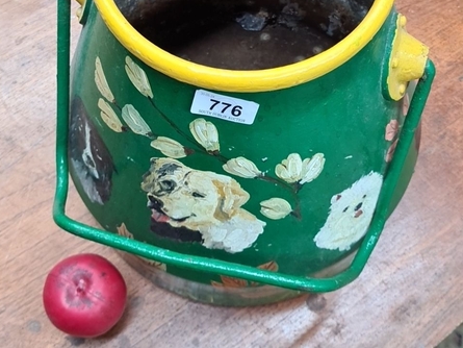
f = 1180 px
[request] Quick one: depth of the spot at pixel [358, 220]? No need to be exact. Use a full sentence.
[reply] In camera coordinates, the spot at pixel [358, 220] has a depth of 0.92 m.
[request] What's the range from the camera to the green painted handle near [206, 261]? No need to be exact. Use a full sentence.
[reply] In camera coordinates, the green painted handle near [206, 261] has a depth of 0.87 m.
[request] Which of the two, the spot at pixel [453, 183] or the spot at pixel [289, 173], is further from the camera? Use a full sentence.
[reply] Out of the spot at pixel [453, 183] and the spot at pixel [289, 173], the one further from the camera is the spot at pixel [453, 183].
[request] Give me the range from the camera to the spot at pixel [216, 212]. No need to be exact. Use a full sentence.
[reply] Along the camera's viewing axis, the spot at pixel [216, 212] is 0.85 m out.
